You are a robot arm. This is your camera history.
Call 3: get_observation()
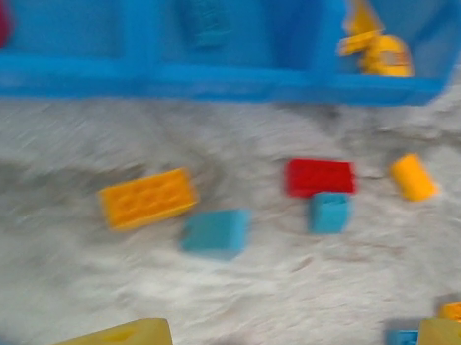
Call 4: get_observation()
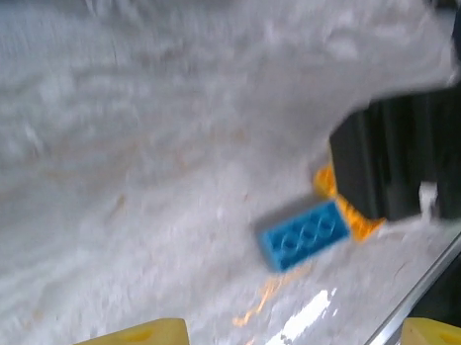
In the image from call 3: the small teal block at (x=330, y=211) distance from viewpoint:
34.3 cm.
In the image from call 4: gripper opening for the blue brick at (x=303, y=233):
3.1 cm.
